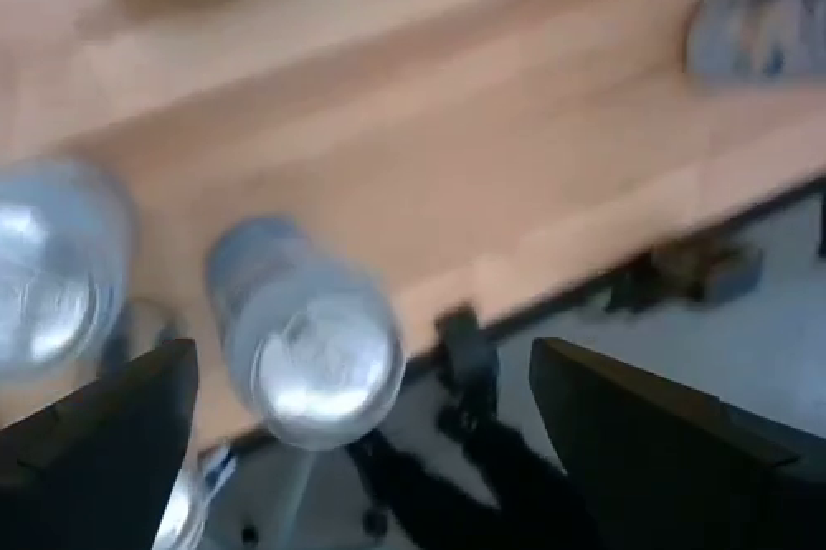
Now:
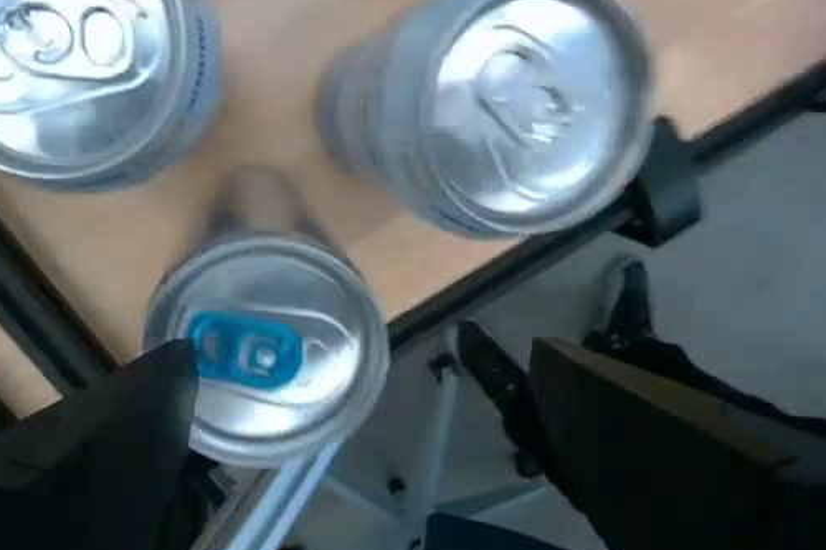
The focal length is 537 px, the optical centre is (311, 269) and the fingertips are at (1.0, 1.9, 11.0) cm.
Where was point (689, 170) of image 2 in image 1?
[483, 345]
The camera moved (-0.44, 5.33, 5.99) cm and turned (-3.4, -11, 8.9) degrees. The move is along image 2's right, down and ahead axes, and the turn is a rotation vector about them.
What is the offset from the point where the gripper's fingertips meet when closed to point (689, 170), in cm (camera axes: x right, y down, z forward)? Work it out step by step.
In image 1: (483, 345)
Lens distortion: small
With the camera's turn undone = (483, 345) rotated by (3.4, 11, -8.9) degrees = (612, 280)
Disparity in y = 280 - 170 = 110 px
Pixels from centre = 280 - 269 = 11 px
Depth = (focal length * move down - pixels from centre * move ahead) / disparity = (537 * 5.33 - 11 * 5.99) / 110 = (2862.21 - 65.89) / 110 = 2796.32 / 110 = 25.4 cm
Right of the camera: about 18.1 cm
Down from the camera: about -4.7 cm
Offset = (right, down, depth) - fingertips = (18.1, -4.7, 25.4) - (1.0, 1.9, 11.0) = (17.1, -6.6, 14.4) cm
Would closing now pinch that exact spot? no
